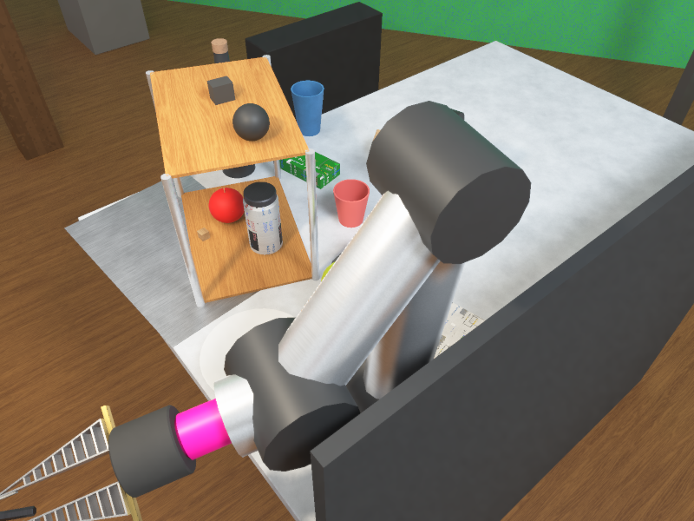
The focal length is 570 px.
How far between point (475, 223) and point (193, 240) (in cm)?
75.9

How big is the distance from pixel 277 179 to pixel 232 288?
0.332 metres

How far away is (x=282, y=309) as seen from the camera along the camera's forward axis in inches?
40.56

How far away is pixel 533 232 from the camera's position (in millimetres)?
1179

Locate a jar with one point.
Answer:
(263, 217)

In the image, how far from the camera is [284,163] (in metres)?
1.298

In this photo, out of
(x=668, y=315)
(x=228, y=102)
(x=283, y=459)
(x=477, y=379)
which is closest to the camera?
(x=283, y=459)

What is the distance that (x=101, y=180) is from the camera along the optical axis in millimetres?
2726

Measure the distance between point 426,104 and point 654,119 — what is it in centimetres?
119.9

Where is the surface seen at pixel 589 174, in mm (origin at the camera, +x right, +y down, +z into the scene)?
(560, -199, 1318)

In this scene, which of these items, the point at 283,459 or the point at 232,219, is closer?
the point at 283,459

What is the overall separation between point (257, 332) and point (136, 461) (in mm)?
169

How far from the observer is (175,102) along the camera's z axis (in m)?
0.972

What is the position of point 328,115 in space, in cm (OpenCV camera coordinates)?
(-4.8, -37.8, 148.3)

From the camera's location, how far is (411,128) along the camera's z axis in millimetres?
531

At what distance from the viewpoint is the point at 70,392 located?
192.5cm

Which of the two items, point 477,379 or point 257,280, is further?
point 257,280

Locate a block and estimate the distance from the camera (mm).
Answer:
(221,90), 956 mm

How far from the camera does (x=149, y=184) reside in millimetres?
2706

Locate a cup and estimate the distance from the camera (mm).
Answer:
[308,106], 1344 mm
